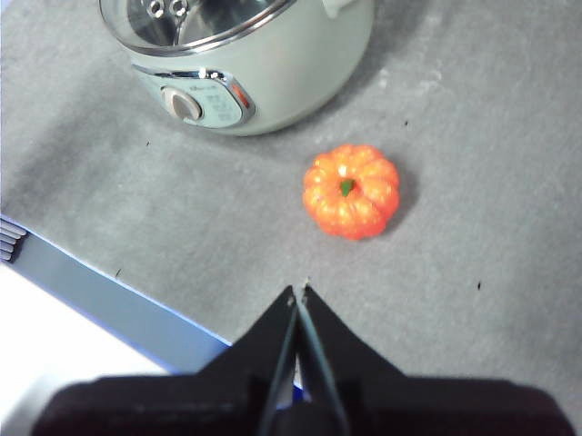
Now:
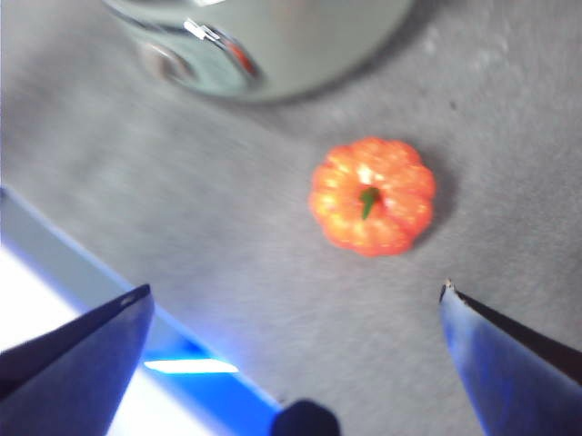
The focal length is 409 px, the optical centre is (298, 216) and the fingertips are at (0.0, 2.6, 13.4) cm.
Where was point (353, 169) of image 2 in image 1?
[332, 167]
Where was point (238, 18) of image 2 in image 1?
[238, 61]
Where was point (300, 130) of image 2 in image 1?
[288, 154]
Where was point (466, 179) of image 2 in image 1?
[422, 175]
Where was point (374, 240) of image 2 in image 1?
[355, 218]
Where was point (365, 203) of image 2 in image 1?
[344, 190]
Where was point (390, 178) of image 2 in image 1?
[362, 169]
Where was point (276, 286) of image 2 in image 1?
[282, 279]
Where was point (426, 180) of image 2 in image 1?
[390, 169]
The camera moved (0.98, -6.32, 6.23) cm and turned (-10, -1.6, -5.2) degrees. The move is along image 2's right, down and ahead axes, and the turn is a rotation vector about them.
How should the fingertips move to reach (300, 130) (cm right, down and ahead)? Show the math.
In image 1: (288, 154)
Lens distortion: small
Corrected for the turn = (288, 154) rotated by (10, 1.6, 5.2) degrees = (308, 78)
Shift in y = 78 - 130 = -52 px
Pixels from centre = 78 - 216 = -138 px
Depth = (focal length × move down - pixels from centre × move ahead) / shift = (409 × (-6.32) - (-138) × 6.23) / (-52) = (-2584.88 - (-859.74)) / (-52) = -1725.14 / (-52) = 33.2 cm
Right of the camera = (x - centre x) × depth / focal length = (300 - 298) × 33.2 / 409 = 0.2 cm
Down from the camera = (y - centre y) × depth / focal length = (130 - 216) × 33.2 / 409 = -7.0 cm
From the fingertips = (right, down, depth) - fingertips = (0.2, -7.0, 33.2) - (0.0, 2.6, 13.4) = (0.2, -9.6, 19.8) cm
If I closed now, would that point be between the fingertips? no
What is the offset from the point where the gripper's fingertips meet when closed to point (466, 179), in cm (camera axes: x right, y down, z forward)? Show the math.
In image 1: (422, 175)
Lens distortion: small
Corrected for the turn = (422, 175) rotated by (10, 1.6, 5.2) degrees = (445, 113)
Shift in y = 113 - 179 = -66 px
Pixels from centre = 113 - 216 = -103 px
Depth = (focal length × move down - pixels from centre × move ahead) / shift = (409 × (-6.32) - (-103) × 6.23) / (-66) = (-2584.88 - (-641.69)) / (-66) = -1943.19 / (-66) = 29.4 cm
Right of the camera = (x - centre x) × depth / focal length = (466 - 298) × 29.4 / 409 = 12.1 cm
Down from the camera = (y - centre y) × depth / focal length = (179 - 216) × 29.4 / 409 = -2.7 cm
From the fingertips = (right, down, depth) - fingertips = (12.1, -2.7, 29.4) - (0.0, 2.6, 13.4) = (12.1, -5.3, 16.0) cm
If I closed now, would that point be between the fingertips? no
